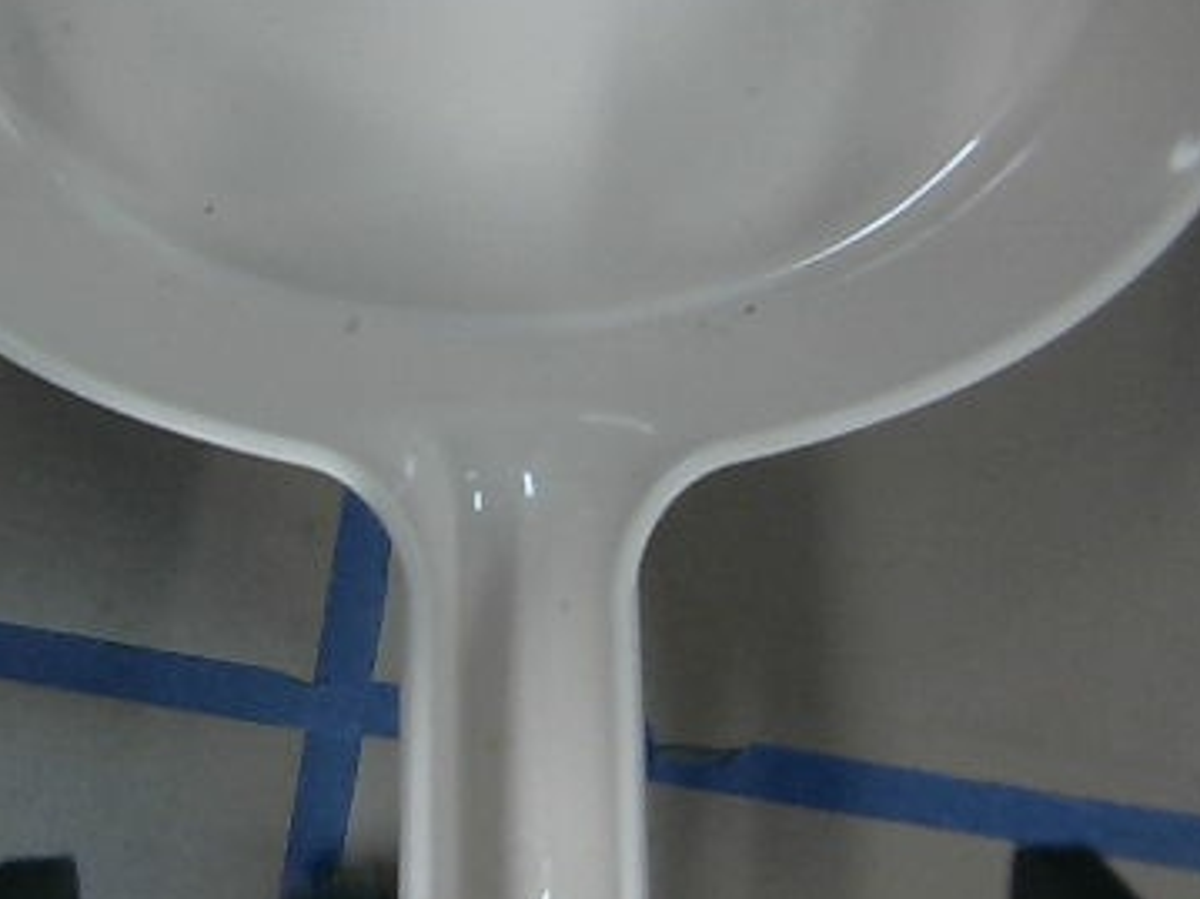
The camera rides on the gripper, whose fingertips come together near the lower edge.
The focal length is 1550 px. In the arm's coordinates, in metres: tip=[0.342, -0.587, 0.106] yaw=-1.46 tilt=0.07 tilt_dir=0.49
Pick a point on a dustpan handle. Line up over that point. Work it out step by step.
Dustpan handle: at (523, 863)
Spot straight below the gripper: (530, 788)
Error right in the picture ≈ -0.001 m
Error up in the picture ≈ -0.009 m
Picture right, in the arm's axes = (cos(yaw), sin(yaw)) = (cos(-1.46), sin(-1.46)) = (0.111, -0.994)
Picture up, in the arm's axes = (-sin(yaw), cos(yaw)) = (0.994, 0.111)
Move = error right × picture right + error up × picture up = -0.001 × (0.111, -0.994) + (-0.009) × (0.994, 0.111) = (-0.009, 0.000) m
Goal = tip + move = (0.342, -0.587) + (-0.009, 0.000) = (0.333, -0.587) m
Distance to move = √((-0.009)² + 0.000²) = 0.009 m
Lined up before the move (within 0.02 m)? 0.009 < 0.02, so yes
